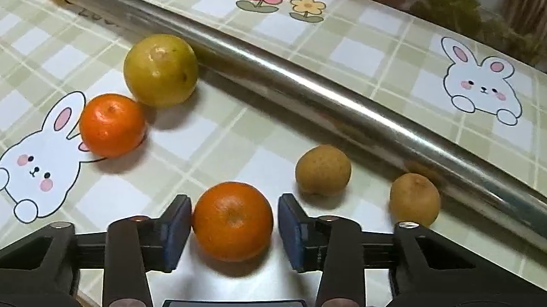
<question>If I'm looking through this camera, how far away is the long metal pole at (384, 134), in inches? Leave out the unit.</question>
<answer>7.6</answer>
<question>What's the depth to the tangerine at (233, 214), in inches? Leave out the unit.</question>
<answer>6.3</answer>
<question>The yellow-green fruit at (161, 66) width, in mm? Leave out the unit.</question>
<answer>48</answer>
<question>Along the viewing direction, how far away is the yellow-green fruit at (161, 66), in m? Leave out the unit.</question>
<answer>0.213</answer>
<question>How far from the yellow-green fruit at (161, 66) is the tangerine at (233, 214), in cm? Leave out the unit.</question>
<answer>10.2</answer>
